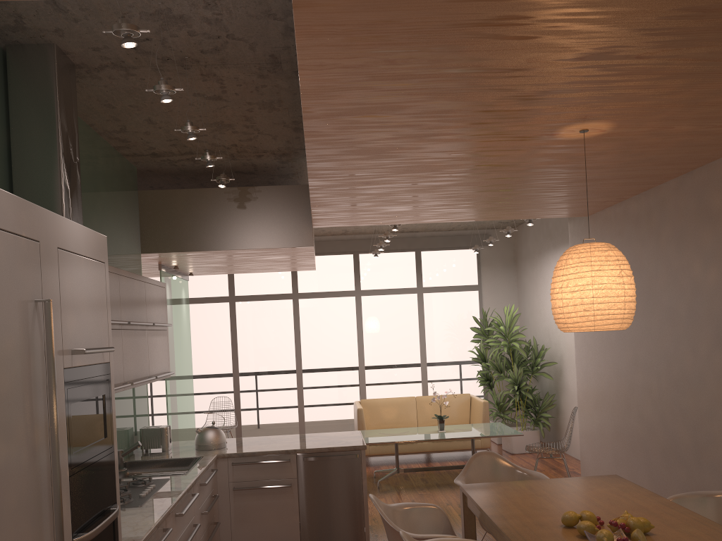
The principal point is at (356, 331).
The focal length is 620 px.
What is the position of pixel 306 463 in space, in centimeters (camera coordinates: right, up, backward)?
(-40, -106, -499)

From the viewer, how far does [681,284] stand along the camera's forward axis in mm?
4395

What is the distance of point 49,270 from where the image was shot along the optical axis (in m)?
2.07

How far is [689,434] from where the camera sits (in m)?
4.39

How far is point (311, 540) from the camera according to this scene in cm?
500

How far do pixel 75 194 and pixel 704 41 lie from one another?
304 cm

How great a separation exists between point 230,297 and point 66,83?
674cm

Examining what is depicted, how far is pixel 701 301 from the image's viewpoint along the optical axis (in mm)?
4170

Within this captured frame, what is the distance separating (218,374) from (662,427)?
698cm

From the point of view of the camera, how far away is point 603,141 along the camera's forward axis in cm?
341

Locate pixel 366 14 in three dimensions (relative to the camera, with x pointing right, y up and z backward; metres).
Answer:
(0.03, 0.97, -1.91)

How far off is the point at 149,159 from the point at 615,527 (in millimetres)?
4580

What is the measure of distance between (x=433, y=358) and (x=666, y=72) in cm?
787

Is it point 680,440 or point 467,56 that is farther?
point 680,440

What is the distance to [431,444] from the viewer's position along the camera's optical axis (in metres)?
8.34

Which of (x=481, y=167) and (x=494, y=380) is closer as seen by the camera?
(x=481, y=167)

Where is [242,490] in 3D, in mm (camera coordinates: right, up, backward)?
(-913, -1277, -4969)

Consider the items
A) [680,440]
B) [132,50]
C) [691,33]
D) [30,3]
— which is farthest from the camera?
[680,440]

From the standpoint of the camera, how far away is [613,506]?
11.0 ft

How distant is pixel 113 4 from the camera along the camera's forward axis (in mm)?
2898

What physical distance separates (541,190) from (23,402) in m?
3.83

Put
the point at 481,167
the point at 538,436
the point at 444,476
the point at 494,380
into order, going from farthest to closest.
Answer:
1. the point at 494,380
2. the point at 538,436
3. the point at 444,476
4. the point at 481,167

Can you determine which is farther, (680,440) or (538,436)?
(538,436)
